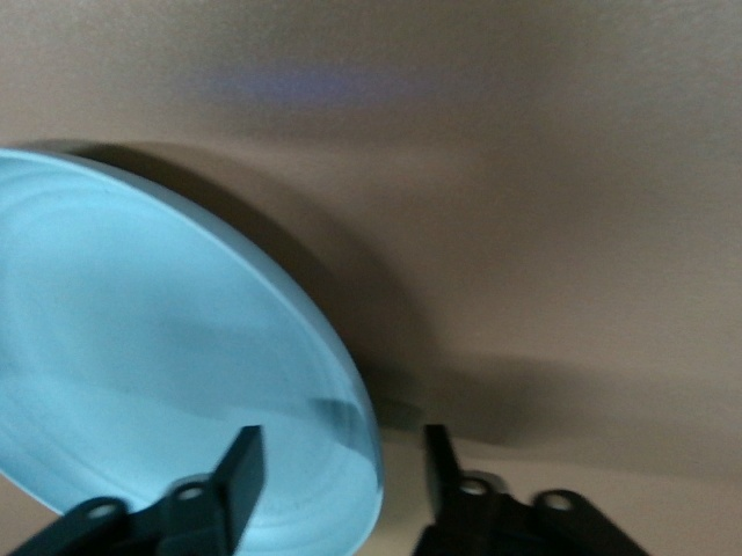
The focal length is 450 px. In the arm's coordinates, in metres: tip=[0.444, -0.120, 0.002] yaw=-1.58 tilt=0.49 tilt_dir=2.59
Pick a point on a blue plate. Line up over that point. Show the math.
Blue plate: pixel (155, 335)
Where the gripper would land: (345, 441)
Error right in the image ≈ -0.075 m
Error up in the image ≈ 0.030 m
Image right, in the arm's axes = (cos(yaw), sin(yaw)) = (cos(-1.58), sin(-1.58)) = (-0.009, -1.000)
Image up, in the arm's axes = (-sin(yaw), cos(yaw)) = (1.000, -0.009)
Move = error right × image right + error up × image up = -0.075 × (-0.009, -1.000) + 0.030 × (1.000, -0.009) = (0.031, 0.075) m
Goal = tip + move = (0.444, -0.120) + (0.031, 0.075) = (0.475, -0.045) m
Length of the move = √(0.031² + 0.075²) = 0.081 m
Lined up before moving (within 0.02 m)? 0.081 ≥ 0.02, so no
